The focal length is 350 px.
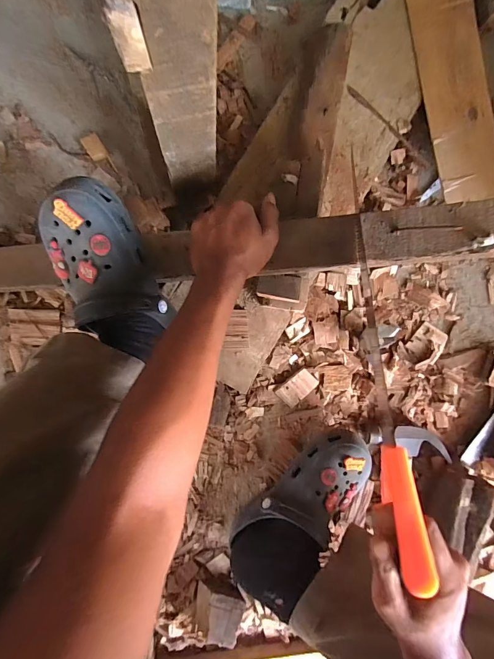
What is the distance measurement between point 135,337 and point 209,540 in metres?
0.376

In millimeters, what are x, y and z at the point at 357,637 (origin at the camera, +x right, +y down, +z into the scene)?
(123, 342, 412)

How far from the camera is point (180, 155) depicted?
0.377 metres

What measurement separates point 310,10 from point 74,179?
0.479 m

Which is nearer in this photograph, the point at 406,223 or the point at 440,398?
the point at 406,223

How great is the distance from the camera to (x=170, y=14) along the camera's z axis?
0.676 feet

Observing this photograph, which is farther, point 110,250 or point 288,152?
point 288,152

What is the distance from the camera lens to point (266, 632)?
22.90 inches

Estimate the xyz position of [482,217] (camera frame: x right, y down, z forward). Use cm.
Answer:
(25.0, -12.0, 37.5)

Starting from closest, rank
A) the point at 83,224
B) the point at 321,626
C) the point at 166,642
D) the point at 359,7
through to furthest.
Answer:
the point at 83,224
the point at 321,626
the point at 359,7
the point at 166,642

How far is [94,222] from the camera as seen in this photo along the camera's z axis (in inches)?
14.39

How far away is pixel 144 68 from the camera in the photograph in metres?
0.243

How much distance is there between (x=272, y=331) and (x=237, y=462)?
22.1 centimetres

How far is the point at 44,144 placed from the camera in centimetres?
52.3

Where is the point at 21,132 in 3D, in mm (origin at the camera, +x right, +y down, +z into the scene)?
(-345, -302, 519)

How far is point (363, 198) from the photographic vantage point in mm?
529

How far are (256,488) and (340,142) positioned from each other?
550 millimetres

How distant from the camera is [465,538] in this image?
52.7 centimetres

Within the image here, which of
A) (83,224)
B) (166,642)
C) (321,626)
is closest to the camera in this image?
(83,224)

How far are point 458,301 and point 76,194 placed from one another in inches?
22.45

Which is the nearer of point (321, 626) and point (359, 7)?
point (321, 626)

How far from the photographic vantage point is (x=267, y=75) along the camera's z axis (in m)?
0.536

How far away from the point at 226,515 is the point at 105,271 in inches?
16.92
